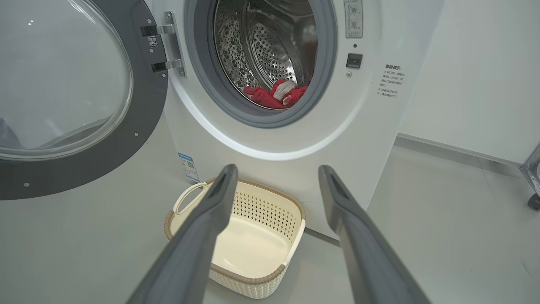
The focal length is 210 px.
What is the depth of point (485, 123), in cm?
70.7
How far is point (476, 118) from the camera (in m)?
0.713
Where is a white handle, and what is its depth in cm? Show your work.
Location: (201, 185)
Endpoints: (173, 210), (205, 182)
Apparent size = sqrt((205 - 173)**2 + (210 - 182)**2) = 43 px
True size ~ 9.7 cm
Distance = focal length * true size / apparent size = 210 * 9.7 / 43 = 47.4 cm
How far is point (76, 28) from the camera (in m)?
0.298
